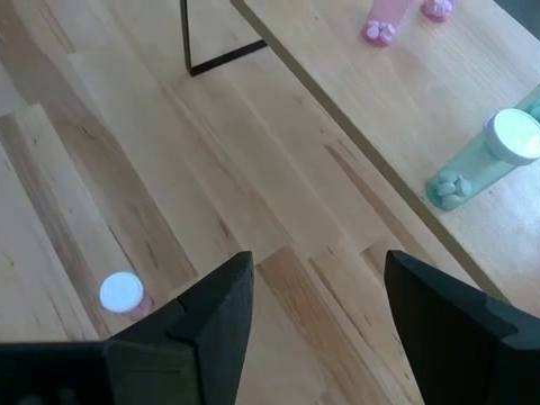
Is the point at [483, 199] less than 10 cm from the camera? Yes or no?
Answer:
no
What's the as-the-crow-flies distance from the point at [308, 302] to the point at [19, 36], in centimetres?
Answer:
39.8 cm
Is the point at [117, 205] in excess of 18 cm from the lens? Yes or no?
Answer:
yes
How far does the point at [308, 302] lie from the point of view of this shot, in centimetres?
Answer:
32.0 cm
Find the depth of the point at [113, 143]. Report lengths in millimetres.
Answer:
356 mm
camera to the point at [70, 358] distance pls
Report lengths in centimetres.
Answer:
3.6 cm
